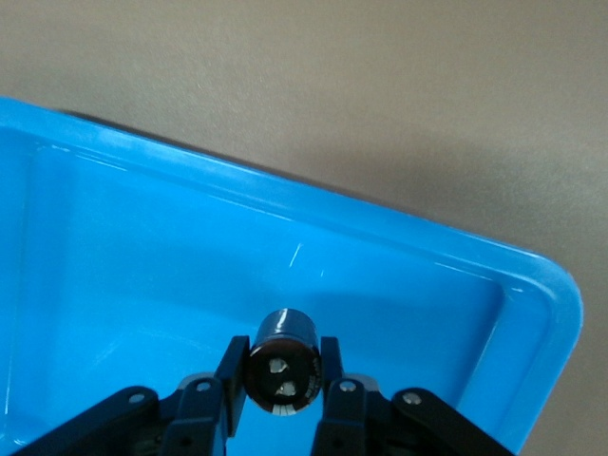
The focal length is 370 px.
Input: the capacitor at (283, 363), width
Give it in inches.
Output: It measures about 1.1 in.
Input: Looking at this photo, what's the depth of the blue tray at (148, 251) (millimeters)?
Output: It's 221 mm away.
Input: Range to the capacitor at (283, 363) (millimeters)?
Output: 138 mm, roughly.
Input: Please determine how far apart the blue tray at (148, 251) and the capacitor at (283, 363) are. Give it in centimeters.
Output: Somewhere around 12.5 cm.
